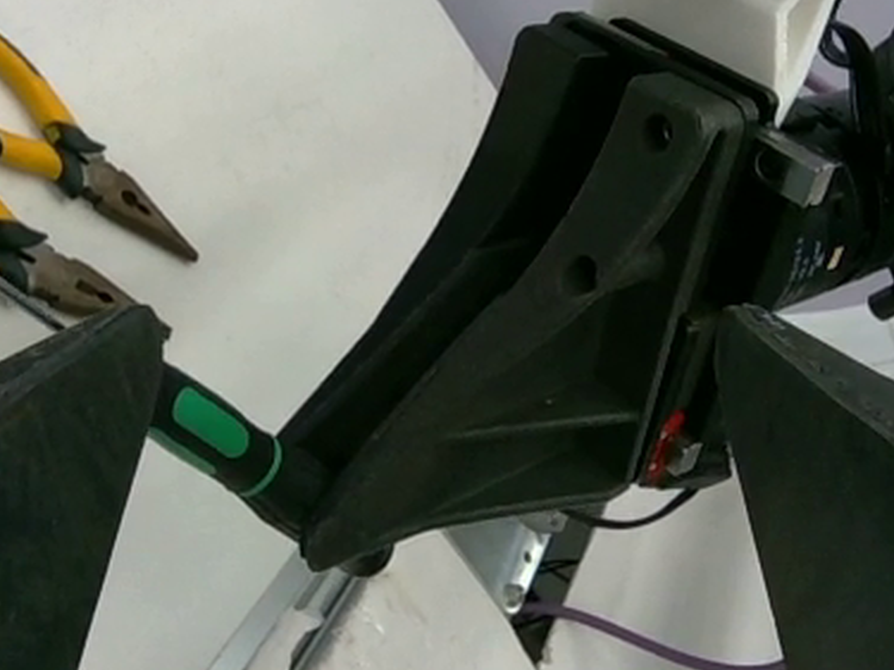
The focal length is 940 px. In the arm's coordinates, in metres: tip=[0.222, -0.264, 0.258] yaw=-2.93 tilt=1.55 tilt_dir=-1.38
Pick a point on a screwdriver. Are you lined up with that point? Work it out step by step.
Screwdriver: pixel (277, 478)
Where the gripper would land if it went straight down: (242, 420)
Error right in the picture ~ 0.015 m
Error up in the picture ~ -0.005 m
Picture right, in the arm's axes = (cos(yaw), sin(yaw)) = (cos(-2.93), sin(-2.93)) = (-0.978, -0.210)
Picture up, in the arm's axes = (-sin(yaw), cos(yaw)) = (0.210, -0.978)
Move = error right * picture right + error up * picture up = 0.015 * (-0.978, -0.210) + (-0.005) * (0.210, -0.978) = (-0.016, 0.002) m
New position = tip + move = (0.222, -0.264) + (-0.016, 0.002) = (0.206, -0.262) m
Distance to move = sqrt((-0.016)**2 + 0.002**2) = 0.016 m
Lined up (within 0.02 m)? 0.016 < 0.02, so yes
